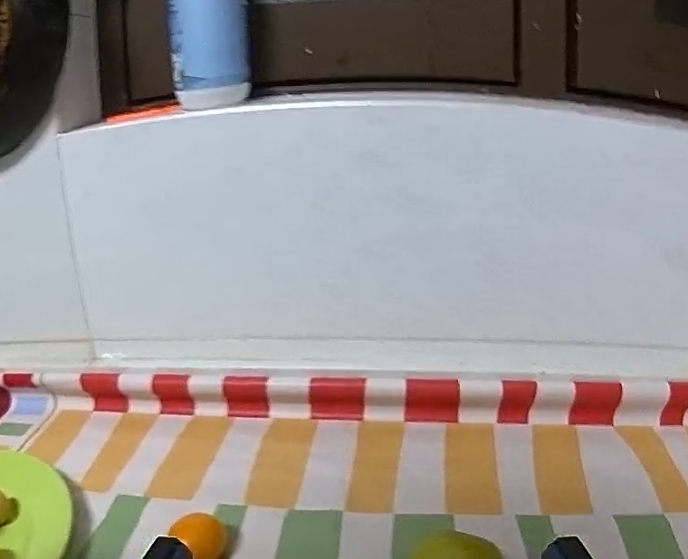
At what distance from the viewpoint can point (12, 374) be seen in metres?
0.465

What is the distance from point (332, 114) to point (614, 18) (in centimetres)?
25.9

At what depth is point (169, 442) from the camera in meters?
0.419

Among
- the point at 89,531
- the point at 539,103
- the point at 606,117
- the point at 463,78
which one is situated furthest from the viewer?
the point at 463,78

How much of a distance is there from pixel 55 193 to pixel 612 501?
19.63 inches

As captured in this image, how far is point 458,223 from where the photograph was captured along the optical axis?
41.0cm

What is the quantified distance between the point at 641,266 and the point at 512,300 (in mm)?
111

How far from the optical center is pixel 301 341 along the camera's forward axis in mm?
452

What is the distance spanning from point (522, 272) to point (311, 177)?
6.87 inches

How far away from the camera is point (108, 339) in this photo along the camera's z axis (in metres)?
0.473

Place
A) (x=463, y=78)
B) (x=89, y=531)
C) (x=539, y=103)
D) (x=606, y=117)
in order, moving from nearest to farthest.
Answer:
(x=89, y=531), (x=606, y=117), (x=539, y=103), (x=463, y=78)

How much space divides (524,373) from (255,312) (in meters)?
0.222

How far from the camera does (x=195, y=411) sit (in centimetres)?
45.6

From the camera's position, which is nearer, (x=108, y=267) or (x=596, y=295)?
(x=596, y=295)

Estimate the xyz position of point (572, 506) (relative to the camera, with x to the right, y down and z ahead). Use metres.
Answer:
(0.153, 0.146, 0.326)

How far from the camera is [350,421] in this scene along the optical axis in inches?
17.34

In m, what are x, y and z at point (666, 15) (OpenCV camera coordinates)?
(0.273, -0.249, 0.395)

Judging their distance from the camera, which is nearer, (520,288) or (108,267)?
(520,288)

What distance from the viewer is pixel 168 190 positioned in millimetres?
424

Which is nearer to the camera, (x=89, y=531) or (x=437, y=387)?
(x=89, y=531)

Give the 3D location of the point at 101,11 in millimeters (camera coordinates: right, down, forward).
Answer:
(-221, -260, 444)

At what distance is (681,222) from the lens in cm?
38.5

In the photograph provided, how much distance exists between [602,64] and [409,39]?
0.536ft
